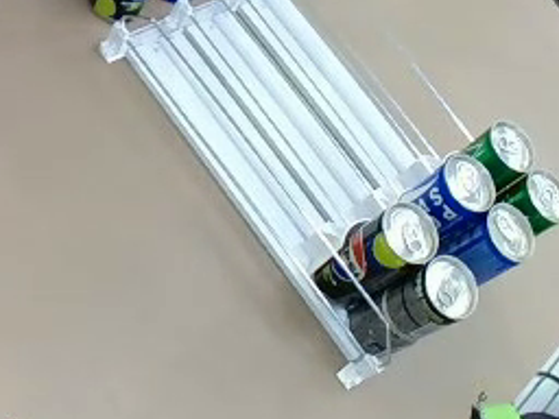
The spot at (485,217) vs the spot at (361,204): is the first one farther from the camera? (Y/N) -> N.
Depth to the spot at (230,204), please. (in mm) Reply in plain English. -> The spot at (230,204) sits about 692 millimeters away.
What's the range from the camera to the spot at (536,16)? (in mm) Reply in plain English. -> 1070 millimeters from the camera.
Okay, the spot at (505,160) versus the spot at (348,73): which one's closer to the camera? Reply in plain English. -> The closer one is the spot at (505,160).
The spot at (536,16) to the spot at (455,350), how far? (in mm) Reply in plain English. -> My estimate is 559 millimeters.
